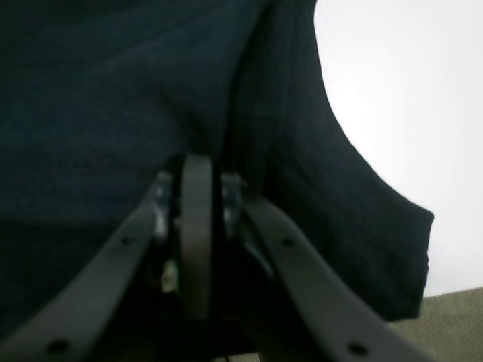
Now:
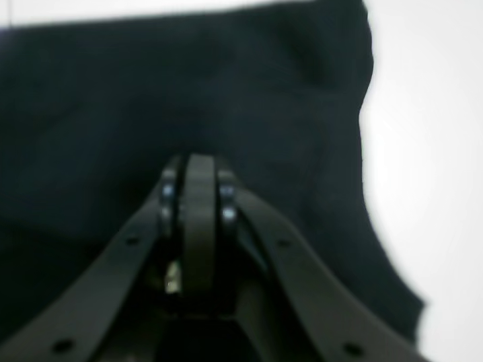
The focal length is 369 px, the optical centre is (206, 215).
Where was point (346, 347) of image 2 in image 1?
on the gripper
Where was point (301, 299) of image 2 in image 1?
on the gripper
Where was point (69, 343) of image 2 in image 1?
on the gripper
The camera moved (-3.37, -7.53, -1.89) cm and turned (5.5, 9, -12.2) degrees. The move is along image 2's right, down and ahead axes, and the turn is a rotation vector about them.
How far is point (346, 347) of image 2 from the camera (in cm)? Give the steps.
Same point in image 1: it moves with the camera, so can't triangulate
Estimated depth ~ 5.9 cm
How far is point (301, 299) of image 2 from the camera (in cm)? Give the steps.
Same point in image 1: it moves with the camera, so can't triangulate
Estimated depth ~ 6.9 cm
